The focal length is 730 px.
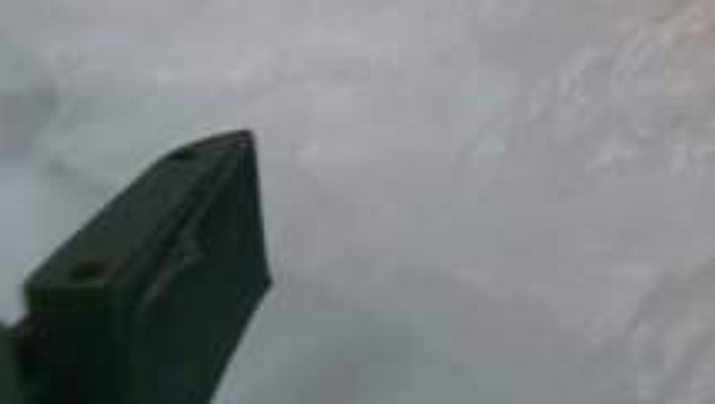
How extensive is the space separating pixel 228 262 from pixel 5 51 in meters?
0.14

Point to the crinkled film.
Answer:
[559,58]

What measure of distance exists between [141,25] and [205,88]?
30 millimetres

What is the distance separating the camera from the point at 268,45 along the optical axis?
21.5cm

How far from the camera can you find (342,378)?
162mm

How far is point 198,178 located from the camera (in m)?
0.08

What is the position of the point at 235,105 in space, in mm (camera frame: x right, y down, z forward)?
(-32, -26, 201)

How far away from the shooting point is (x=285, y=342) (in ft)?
0.54

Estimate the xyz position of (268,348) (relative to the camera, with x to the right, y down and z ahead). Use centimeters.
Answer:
(-1.8, 3.1, 16.3)

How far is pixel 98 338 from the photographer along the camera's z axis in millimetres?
66

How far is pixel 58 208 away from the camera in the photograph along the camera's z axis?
0.575 feet

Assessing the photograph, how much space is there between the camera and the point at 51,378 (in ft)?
0.22

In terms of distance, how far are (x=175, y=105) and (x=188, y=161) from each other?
0.378 ft

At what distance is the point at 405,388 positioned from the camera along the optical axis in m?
0.16

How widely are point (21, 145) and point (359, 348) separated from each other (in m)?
0.09
